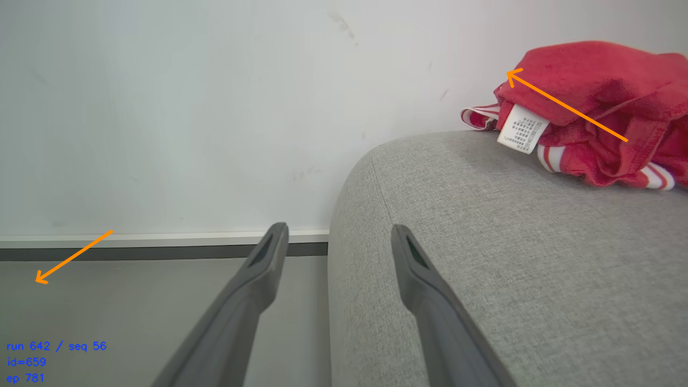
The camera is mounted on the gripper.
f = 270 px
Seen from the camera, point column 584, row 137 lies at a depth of 17.1 cm.
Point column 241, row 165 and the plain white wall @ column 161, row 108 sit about 13.7 cm from each other.
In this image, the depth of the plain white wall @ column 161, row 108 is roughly 38.4 cm.
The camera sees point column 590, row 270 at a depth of 12.7 cm.
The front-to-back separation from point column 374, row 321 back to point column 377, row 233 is 3.9 cm.
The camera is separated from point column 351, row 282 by 20.2 cm.
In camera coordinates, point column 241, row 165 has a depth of 45.3 cm.
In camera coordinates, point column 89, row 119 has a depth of 38.3 cm.
